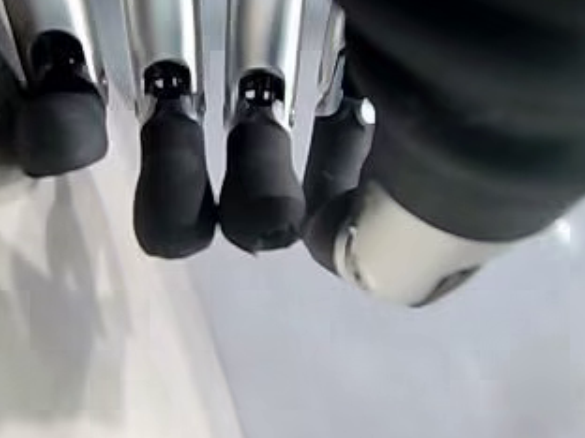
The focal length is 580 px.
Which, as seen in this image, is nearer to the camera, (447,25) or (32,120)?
(447,25)

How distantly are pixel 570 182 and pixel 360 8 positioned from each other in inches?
1.21

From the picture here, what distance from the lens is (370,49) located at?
0.073m

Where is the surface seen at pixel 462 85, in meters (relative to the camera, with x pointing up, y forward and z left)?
(0.015, 0.065, -0.018)

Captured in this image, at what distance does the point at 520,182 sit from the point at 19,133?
0.090 metres

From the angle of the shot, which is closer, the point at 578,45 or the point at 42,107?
the point at 578,45

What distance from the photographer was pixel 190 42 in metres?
0.132

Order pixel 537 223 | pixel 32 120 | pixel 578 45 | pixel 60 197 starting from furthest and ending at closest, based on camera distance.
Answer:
pixel 60 197 → pixel 32 120 → pixel 537 223 → pixel 578 45

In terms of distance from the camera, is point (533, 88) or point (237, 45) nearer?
point (533, 88)

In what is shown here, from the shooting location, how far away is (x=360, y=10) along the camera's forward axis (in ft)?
0.225

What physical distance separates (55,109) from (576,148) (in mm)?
89

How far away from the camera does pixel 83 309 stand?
0.145 metres

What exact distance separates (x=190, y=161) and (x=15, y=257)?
0.041 metres

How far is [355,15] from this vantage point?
7.0 cm

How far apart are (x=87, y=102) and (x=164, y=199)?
0.026 metres

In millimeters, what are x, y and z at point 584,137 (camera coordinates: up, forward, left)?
(9, 67, -31)

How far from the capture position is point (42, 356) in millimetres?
111

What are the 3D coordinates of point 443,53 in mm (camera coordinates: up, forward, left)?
(18, 64, -16)

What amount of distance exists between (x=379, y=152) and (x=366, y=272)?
0.027 meters

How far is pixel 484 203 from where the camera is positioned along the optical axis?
3.04 inches

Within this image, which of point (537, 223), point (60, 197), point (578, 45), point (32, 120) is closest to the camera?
point (578, 45)

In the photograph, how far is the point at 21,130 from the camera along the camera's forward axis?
110 millimetres

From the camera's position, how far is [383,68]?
72mm
